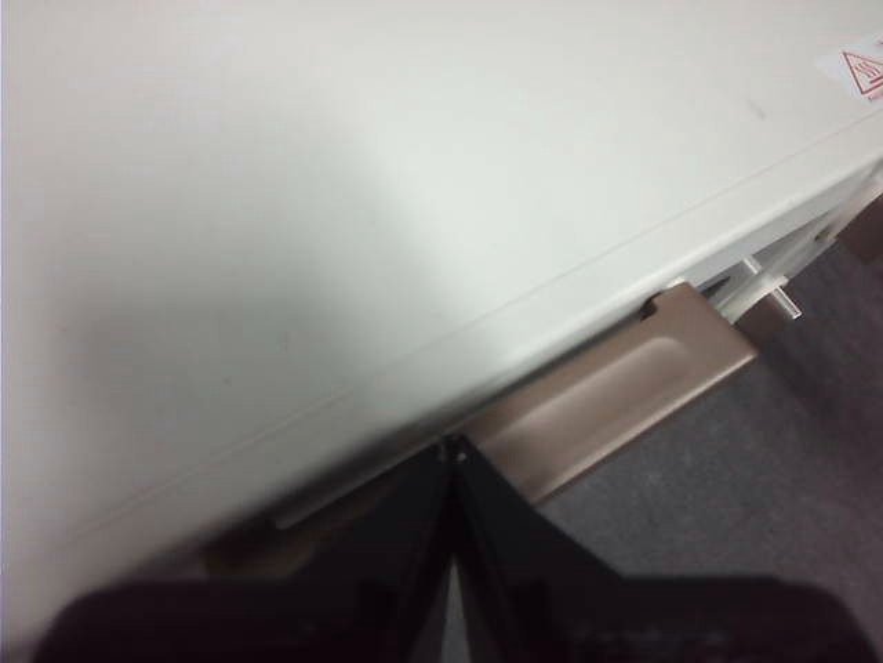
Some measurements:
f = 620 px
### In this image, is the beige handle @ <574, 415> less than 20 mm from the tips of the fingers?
no

